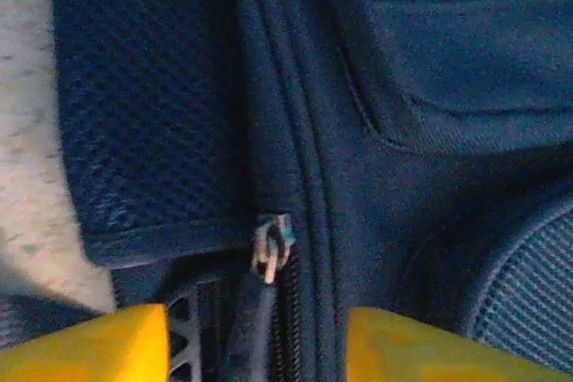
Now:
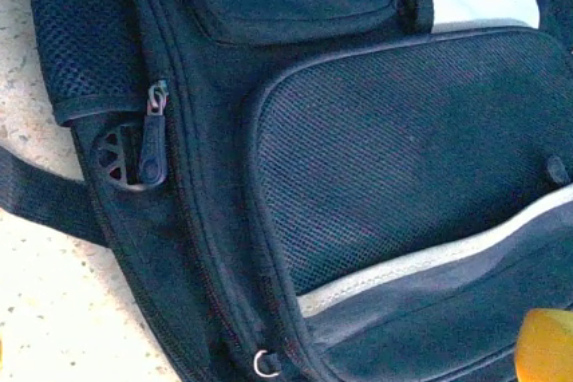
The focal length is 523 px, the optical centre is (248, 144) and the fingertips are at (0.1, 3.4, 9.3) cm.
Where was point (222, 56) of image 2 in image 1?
[393, 168]
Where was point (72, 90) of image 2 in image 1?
[116, 219]
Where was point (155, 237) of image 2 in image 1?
out of view
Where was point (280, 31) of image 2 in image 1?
[506, 132]
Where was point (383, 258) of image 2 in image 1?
out of view
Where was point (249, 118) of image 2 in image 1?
[455, 316]
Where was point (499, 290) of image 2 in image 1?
out of view
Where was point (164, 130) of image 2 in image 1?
[273, 311]
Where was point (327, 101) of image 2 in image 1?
out of view
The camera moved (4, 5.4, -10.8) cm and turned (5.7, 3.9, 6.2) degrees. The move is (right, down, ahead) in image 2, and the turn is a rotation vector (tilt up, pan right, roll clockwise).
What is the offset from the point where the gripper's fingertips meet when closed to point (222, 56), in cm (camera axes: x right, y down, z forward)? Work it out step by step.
Same point in image 1: (393, 168)
Lens distortion: small
Without the rotation = (393, 168) rotated by (-5.7, -3.9, -6.2) degrees = (361, 206)
Parallax in y = 206 − 56 = 150 px
Pixels from centre = 206 − 144 = 62 px
Depth = (focal length × move down − pixels from centre × move ahead) ÷ parallax = (523 × 5.4 − 62 × (-10.8)) ÷ 150 = (2824.2 − (-669.6)) ÷ 150 = 3493.8 ÷ 150 = 23.3 cm
Right of the camera = (x − centre x) × depth ÷ focal length = (222 − 248) × 23.3 ÷ 523 = -1.2 cm
Down from the camera = (y − centre y) × depth ÷ focal length = (56 − 144) × 23.3 ÷ 523 = -3.9 cm
From the fingertips = (right, down, depth) − fingertips = (-1.2, -3.9, 23.3) − (0.1, 3.4, 9.3) = (-1.3, -7.3, 14.0) cm
Would closing now pinch that exact spot? no
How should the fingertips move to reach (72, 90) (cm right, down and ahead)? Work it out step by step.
Same point in image 1: (116, 219)
Lens distortion: small
Without the rotation = (116, 219) rotated by (-5.7, -3.9, -6.2) degrees = (86, 292)
Parallax in y = 292 − 90 = 202 px
Pixels from centre = 292 − 144 = 148 px
Depth = (focal length × move down − pixels from centre × move ahead) ÷ parallax = (523 × 5.4 − 148 × (-10.8)) ÷ 202 = (2824.2 − (-1598.4)) ÷ 202 = 4422.6 ÷ 202 = 21.9 cm
Right of the camera = (x − centre x) × depth ÷ focal length = (72 − 248) × 21.9 ÷ 523 = -7.4 cm
Down from the camera = (y − centre y) × depth ÷ focal length = (90 − 144) × 21.9 ÷ 523 = -2.3 cm
From the fingertips = (right, down, depth) − fingertips = (-7.4, -2.3, 21.9) − (0.1, 3.4, 9.3) = (-7.5, -5.7, 12.6) cm
Would closing now pinch that exact spot? no
